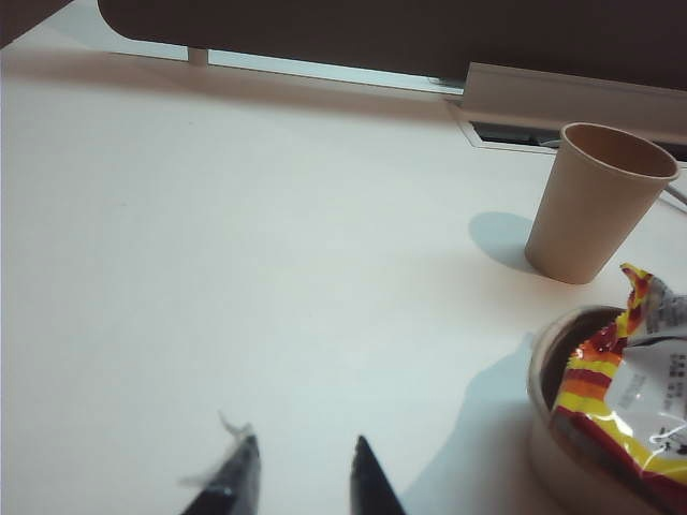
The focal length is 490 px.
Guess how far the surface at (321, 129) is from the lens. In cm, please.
49.7 cm
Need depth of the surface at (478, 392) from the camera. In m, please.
0.261 m
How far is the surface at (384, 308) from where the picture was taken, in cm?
30.2 cm
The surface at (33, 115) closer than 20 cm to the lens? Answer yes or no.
no
